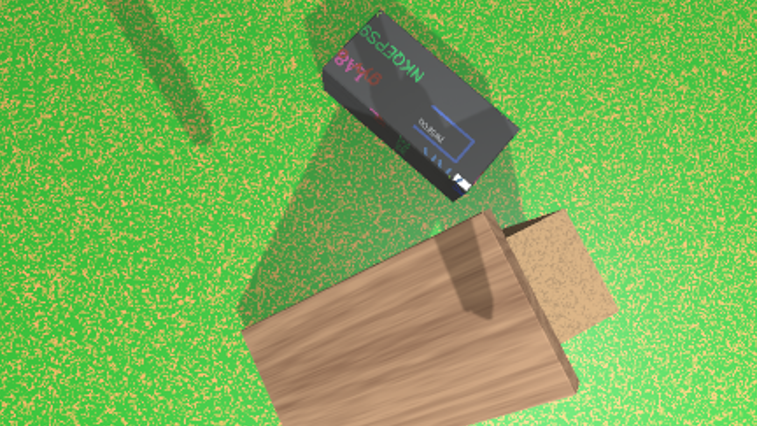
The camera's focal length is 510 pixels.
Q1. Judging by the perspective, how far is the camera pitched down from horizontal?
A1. 81 deg

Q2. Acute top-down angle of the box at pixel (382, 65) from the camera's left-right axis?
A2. 41 deg

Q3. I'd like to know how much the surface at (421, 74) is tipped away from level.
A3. 0 deg

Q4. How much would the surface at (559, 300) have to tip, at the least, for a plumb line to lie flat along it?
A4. 90 deg

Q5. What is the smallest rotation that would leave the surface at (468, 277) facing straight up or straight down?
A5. 36 deg

